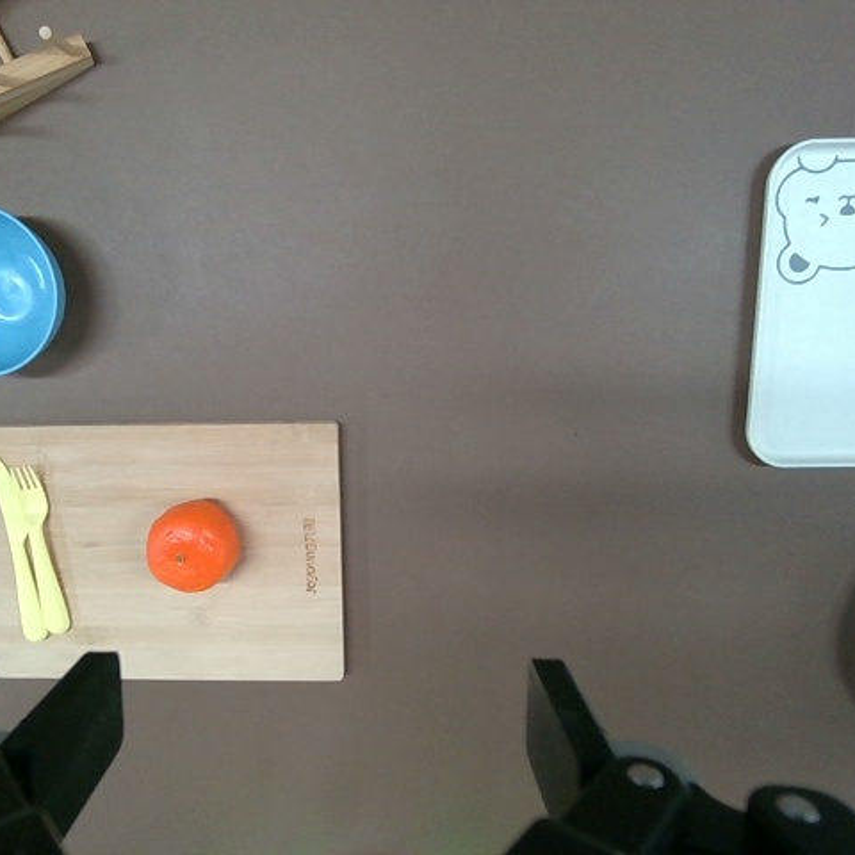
How wide should I open the fingers to get around the orange @ 195,538, in centimetres? Number only. Answer: 8
I want to know how far the orange @ 195,538 is from the plate @ 839,390. I need it in centimetres. Number only. Answer: 55
So how far away from us is the plate @ 839,390 in this picture, in centimetres? Number only. Answer: 58
How far does the orange @ 195,538 lie from the point of view of this shot, in centimetres? Number only. Answer: 55
